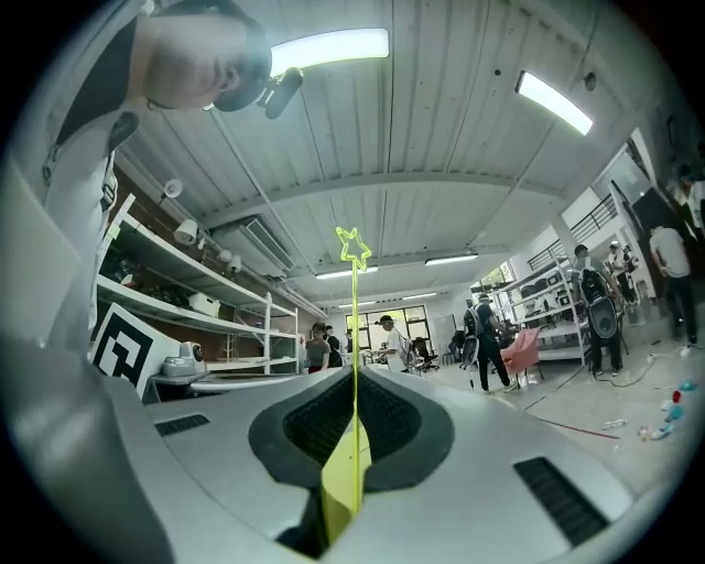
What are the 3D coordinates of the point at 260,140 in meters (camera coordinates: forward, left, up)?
(1.199, 0.950, 1.408)

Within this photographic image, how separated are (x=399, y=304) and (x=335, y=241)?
3.696m

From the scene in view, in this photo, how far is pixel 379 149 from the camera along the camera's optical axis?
149.2 centimetres

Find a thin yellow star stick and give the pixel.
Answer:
(354, 329)

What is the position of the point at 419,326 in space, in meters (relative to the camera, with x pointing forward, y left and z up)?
(5.553, -2.200, -1.544)

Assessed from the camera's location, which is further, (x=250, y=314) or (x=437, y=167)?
(x=250, y=314)

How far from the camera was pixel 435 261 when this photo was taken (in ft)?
10.655

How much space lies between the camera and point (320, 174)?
5.625 feet

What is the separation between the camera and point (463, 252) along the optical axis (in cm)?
359.0

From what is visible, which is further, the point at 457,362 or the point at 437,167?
the point at 457,362

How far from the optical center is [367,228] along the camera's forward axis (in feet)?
8.980

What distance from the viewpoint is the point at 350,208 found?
228.7cm

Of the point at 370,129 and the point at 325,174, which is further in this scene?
the point at 325,174

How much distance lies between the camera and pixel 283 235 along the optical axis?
102.53 inches

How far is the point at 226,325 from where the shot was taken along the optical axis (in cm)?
144.6

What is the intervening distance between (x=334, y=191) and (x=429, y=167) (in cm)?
120.9

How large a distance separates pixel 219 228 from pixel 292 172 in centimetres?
135.7

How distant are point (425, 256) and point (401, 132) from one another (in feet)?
8.898
